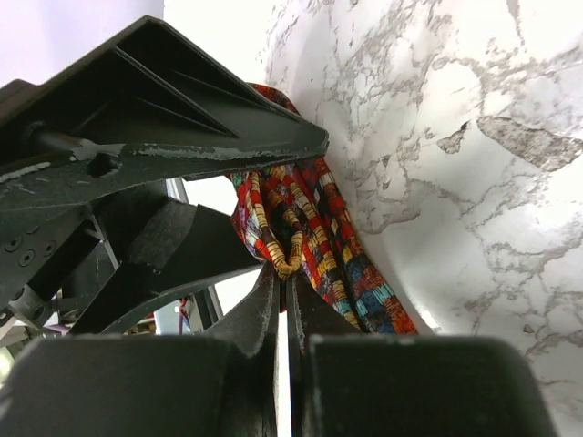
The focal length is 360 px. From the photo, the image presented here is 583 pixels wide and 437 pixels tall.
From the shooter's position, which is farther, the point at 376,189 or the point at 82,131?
the point at 376,189

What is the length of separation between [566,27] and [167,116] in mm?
114

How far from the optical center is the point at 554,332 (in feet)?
0.285

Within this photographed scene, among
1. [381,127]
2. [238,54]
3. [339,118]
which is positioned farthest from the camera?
[238,54]

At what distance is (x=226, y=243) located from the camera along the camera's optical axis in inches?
7.64

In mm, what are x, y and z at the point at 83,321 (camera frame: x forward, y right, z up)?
(161, -94, -47)

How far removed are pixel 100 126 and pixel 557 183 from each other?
13.0cm

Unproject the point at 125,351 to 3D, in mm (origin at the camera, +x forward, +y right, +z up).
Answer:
(33, -15, -12)

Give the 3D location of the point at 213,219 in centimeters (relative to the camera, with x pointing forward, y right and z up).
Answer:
(20.2, -4.3, 0.0)

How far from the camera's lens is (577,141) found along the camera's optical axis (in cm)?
7.9

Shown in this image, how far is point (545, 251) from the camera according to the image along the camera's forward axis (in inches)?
3.42

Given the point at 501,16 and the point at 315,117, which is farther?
the point at 315,117

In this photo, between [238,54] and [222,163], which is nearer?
[222,163]

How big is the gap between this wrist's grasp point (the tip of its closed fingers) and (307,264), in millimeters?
10

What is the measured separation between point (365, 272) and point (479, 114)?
2.72 inches

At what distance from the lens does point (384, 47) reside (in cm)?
12.7

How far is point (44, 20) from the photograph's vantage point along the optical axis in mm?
458

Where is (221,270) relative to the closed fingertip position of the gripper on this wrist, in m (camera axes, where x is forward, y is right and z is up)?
(0.036, -0.033, -0.006)

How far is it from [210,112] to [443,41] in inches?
3.12

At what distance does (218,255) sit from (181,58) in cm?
9.7

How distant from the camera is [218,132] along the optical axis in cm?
12.4

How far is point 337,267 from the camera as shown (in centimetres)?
14.9

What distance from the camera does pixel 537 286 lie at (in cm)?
8.9

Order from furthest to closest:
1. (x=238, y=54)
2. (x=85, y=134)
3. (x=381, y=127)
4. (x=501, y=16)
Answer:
1. (x=238, y=54)
2. (x=381, y=127)
3. (x=85, y=134)
4. (x=501, y=16)

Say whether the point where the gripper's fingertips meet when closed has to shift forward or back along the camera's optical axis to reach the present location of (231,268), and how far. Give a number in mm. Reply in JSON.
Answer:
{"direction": "forward", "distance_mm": 38}

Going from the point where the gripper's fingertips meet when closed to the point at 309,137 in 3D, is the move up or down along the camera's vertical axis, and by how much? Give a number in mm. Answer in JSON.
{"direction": "up", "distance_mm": 51}

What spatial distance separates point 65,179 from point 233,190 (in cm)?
19.4
